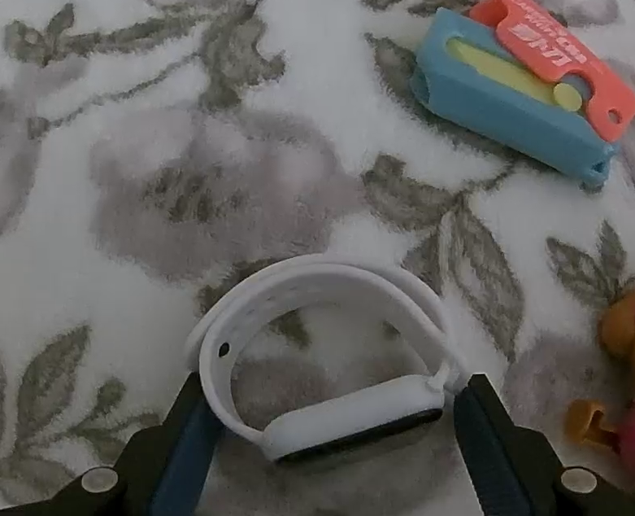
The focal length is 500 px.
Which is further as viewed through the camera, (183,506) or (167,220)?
(167,220)

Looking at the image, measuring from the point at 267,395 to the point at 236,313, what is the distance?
0.024 m

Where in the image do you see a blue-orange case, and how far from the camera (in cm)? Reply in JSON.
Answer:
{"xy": [524, 79], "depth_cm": 13.7}

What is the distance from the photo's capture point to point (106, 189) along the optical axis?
137 millimetres

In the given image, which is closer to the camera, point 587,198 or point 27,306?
point 27,306

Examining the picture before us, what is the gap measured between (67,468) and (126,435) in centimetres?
2.1

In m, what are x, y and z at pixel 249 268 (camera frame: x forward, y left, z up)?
(0.132, 0.018, -0.003)

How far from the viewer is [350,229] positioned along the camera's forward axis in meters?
0.137

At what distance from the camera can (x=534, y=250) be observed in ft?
0.456

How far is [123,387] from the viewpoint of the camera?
0.398 ft

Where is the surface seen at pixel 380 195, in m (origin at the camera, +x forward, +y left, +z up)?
(0.141, -0.018, 0.018)

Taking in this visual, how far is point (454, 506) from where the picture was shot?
0.383ft

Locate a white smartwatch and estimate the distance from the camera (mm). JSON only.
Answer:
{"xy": [337, 349], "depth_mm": 128}

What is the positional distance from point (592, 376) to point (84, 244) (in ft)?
0.501

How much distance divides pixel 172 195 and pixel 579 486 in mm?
122

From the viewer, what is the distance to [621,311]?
0.125 metres

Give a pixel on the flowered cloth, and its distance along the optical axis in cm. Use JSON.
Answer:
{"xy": [11, 152], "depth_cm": 13.8}

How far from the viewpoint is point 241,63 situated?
0.151 meters

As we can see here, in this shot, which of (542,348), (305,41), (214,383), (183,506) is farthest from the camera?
(305,41)

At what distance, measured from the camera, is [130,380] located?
122mm
